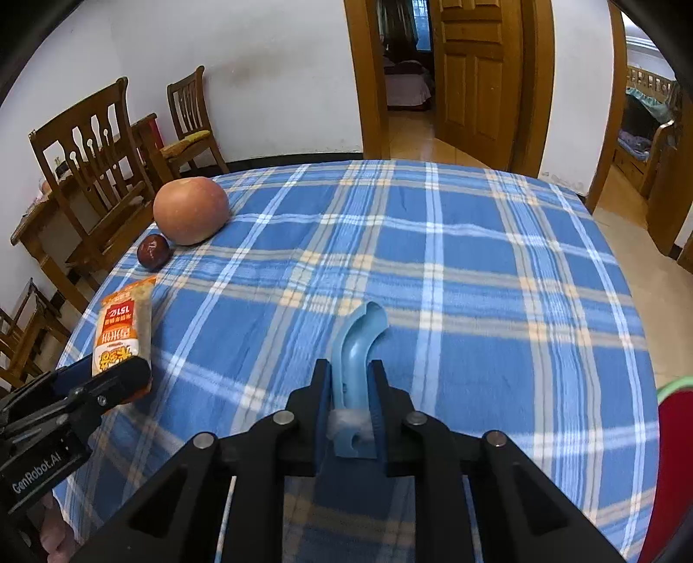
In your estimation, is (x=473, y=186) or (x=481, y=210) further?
(x=473, y=186)

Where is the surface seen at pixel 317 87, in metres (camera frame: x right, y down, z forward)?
(-0.158, -1.126, 1.061)

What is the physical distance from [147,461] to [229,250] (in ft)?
0.579

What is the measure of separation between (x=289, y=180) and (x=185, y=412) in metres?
0.253

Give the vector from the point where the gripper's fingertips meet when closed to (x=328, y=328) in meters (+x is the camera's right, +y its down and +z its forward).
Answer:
(-0.011, -0.021, 0.020)

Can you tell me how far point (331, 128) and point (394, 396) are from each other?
60.47 inches

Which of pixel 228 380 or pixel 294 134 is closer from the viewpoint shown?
pixel 228 380

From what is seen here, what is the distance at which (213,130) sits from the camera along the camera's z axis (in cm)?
138.1

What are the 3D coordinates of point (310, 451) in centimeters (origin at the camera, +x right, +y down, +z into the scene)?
(-1.1, 4.3, 6.8)

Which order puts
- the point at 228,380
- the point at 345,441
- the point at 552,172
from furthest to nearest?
the point at 552,172, the point at 228,380, the point at 345,441

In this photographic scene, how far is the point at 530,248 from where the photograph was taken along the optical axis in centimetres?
16.5

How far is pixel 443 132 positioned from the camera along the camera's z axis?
166.2 cm

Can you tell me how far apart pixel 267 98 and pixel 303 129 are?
30.1cm

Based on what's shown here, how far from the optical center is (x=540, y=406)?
0.101 m

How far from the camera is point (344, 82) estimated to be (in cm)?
100.8

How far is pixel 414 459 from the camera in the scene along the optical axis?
0.214 feet

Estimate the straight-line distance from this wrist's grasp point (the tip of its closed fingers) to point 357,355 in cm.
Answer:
1.0

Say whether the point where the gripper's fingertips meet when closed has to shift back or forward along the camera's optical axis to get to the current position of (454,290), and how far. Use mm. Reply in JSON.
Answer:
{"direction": "forward", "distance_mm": 24}

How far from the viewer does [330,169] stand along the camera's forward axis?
278 millimetres

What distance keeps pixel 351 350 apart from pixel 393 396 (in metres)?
0.045

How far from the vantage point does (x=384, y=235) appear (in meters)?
0.191

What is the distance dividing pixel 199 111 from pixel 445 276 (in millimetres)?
1844

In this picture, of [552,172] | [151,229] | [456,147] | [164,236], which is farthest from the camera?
[456,147]

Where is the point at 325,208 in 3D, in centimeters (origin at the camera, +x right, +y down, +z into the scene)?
(-1.9, -8.1, 22.4)

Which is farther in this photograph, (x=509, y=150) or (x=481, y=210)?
(x=509, y=150)

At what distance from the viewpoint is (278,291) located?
170 mm

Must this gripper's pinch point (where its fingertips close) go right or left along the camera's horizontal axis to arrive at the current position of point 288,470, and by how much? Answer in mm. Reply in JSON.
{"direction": "left", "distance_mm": 18}
